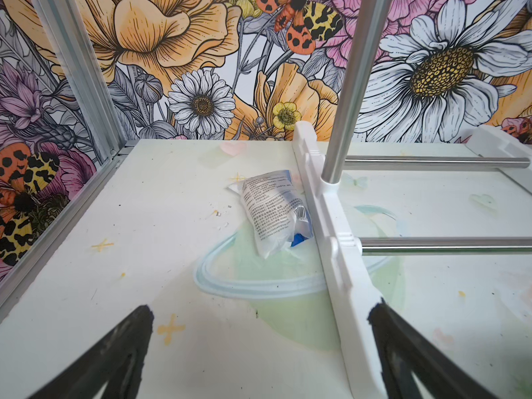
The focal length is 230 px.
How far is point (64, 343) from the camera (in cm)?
19.6
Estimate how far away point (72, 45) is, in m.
0.348
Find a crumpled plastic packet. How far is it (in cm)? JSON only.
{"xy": [274, 209], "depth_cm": 27.5}
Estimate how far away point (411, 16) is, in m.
0.368
